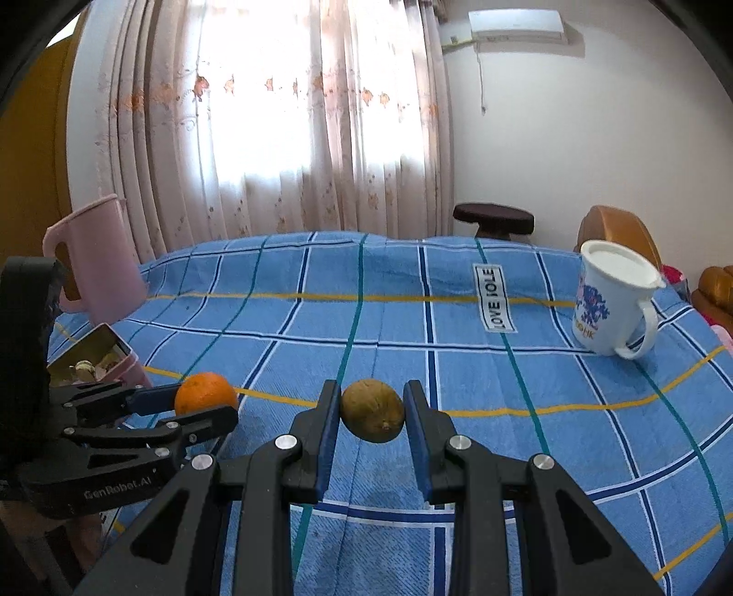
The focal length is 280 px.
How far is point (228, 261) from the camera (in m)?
0.39
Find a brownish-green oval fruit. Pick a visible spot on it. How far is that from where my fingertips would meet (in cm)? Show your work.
Where the fingertips would meet: pixel (371, 393), depth ≈ 12.9 cm
Brownish-green oval fruit: pixel (372, 416), depth ≈ 10.5 cm
Ahead = object depth - fingertip depth = 10.5 - 12.9 = -2.4 cm
Right of the fingertips ≈ 0.0 cm
Down from the fingertips ≈ 0.3 cm
Total distance = sqrt(ahead^2 + right^2 + down^2) = sqrt((-2.4)^2 + 0.0^2 + 0.3^2) = 2.4 cm
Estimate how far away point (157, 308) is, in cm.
36.5
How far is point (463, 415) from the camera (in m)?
0.18
